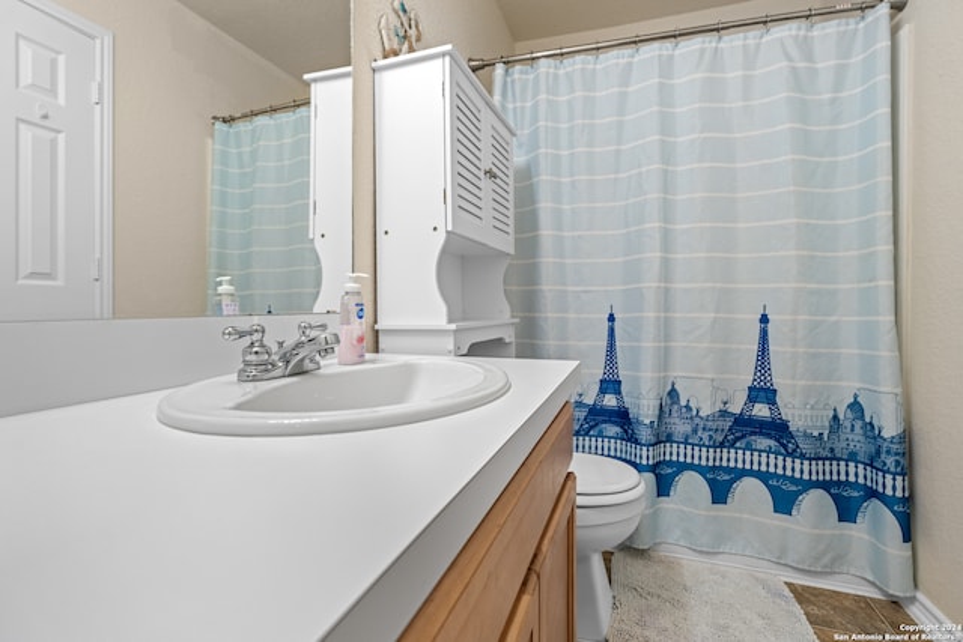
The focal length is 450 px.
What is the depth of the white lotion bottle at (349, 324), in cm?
98.7
